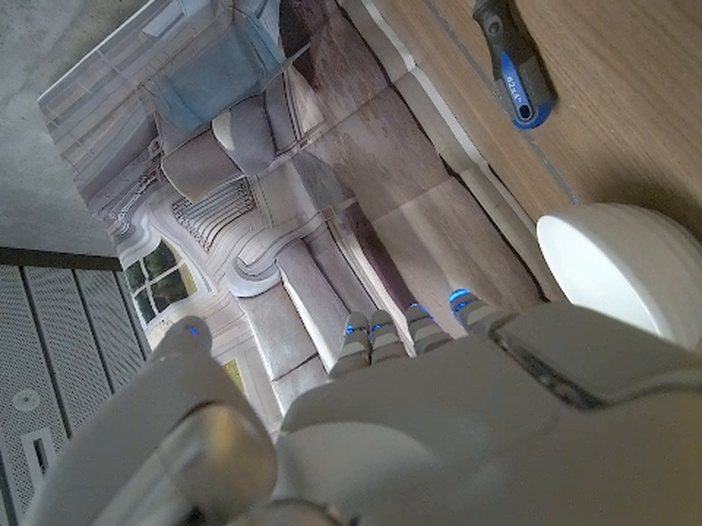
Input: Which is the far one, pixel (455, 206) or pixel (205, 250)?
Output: Pixel (205, 250) is the more distant one.
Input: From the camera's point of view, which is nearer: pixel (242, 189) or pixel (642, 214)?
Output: The closer one is pixel (642, 214).
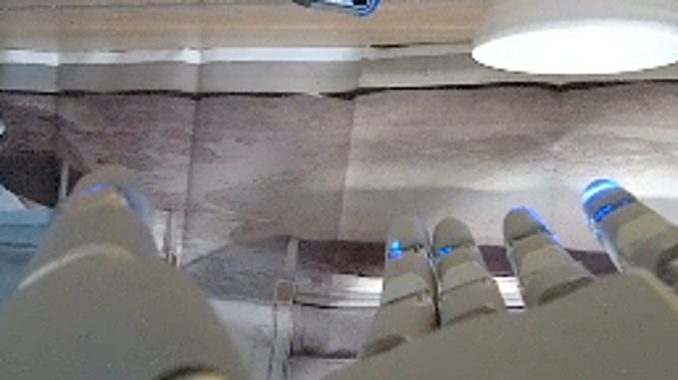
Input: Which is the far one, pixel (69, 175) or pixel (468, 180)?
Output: Pixel (69, 175) is the more distant one.
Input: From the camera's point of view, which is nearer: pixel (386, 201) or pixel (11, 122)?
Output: The closer one is pixel (386, 201).
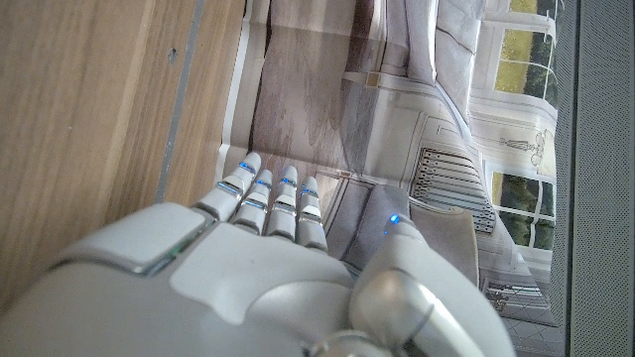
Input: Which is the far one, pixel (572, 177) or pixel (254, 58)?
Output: Pixel (572, 177) is the more distant one.
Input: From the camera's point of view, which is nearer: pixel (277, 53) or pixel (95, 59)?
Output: The closer one is pixel (95, 59).
